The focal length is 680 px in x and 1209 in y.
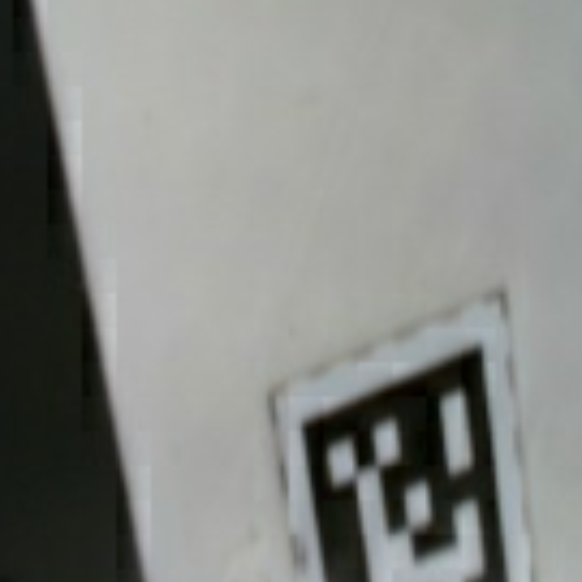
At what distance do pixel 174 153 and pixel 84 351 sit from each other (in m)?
0.211

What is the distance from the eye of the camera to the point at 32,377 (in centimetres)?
26.8

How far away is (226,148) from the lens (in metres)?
0.066

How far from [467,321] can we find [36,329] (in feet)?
0.740

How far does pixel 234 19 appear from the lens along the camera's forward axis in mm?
64

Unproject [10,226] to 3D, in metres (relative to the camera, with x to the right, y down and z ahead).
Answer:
(-0.101, -0.013, 0.253)

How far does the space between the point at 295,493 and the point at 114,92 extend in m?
0.029

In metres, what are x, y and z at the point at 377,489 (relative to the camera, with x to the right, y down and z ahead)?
(0.009, 0.012, 0.071)

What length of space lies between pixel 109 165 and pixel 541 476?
0.047m

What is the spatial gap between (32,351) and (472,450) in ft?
0.745

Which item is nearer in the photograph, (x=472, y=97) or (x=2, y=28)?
(x=472, y=97)

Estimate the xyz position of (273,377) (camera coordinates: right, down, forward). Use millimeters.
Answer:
(-2, 5, 69)

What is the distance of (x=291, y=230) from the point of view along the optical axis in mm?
67

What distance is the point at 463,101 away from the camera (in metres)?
0.065

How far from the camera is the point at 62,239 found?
255 mm

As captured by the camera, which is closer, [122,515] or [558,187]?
[558,187]

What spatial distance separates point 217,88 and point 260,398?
0.059 feet

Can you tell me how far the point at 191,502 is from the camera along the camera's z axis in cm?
7.1

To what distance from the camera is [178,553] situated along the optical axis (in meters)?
0.072

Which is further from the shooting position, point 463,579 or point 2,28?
point 2,28

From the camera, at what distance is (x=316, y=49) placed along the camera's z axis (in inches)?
2.53
